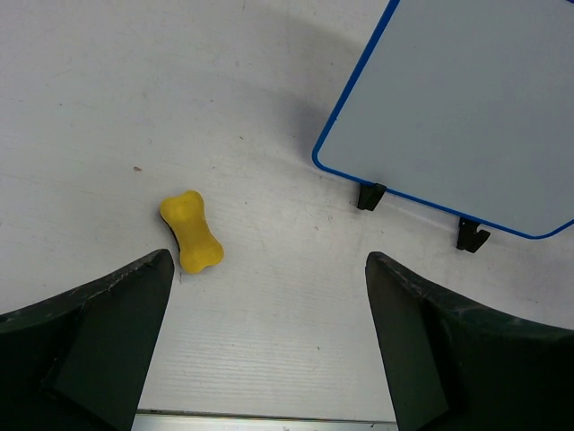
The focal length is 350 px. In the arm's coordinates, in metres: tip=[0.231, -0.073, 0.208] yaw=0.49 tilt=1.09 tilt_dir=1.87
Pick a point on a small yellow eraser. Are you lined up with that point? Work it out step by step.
Small yellow eraser: pixel (182, 211)
Where the gripper would land if lowered vertically: (204, 269)
Error right in the picture ≈ -0.024 m
Error up in the picture ≈ 0.051 m
Picture right, in the arm's axes = (cos(yaw), sin(yaw)) = (cos(0.49), sin(0.49)) = (0.882, 0.471)
Picture up, in the arm's axes = (-sin(yaw), cos(yaw)) = (-0.471, 0.882)
Move = error right × picture right + error up × picture up = -0.024 × (0.882, 0.471) + 0.051 × (-0.471, 0.882) = (-0.045, 0.034) m
Target = tip + move = (0.231, -0.073) + (-0.045, 0.034) = (0.186, -0.039) m
Length of the move = √((-0.045)² + 0.034²) = 0.056 m
Lined up (within 0.02 m)? 0.056 ≥ 0.02, so no
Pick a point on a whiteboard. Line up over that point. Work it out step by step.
Whiteboard: pixel (453, 114)
Where the gripper would land if lowered vertically: (204, 269)
Error right in the picture ≈ 0.209 m
Error up in the picture ≈ 0.141 m
Picture right, in the arm's axes = (cos(yaw), sin(yaw)) = (cos(0.49), sin(0.49)) = (0.882, 0.471)
Picture up, in the arm's axes = (-sin(yaw), cos(yaw)) = (-0.471, 0.882)
Move = error right × picture right + error up × picture up = 0.209 × (0.882, 0.471) + 0.141 × (-0.471, 0.882) = (0.118, 0.223) m
Target = tip + move = (0.231, -0.073) + (0.118, 0.223) = (0.349, 0.150) m
Length of the move = √(0.118² + 0.223²) = 0.252 m
Lined up before the move (within 0.02 m)? 0.252 ≥ 0.02, so no
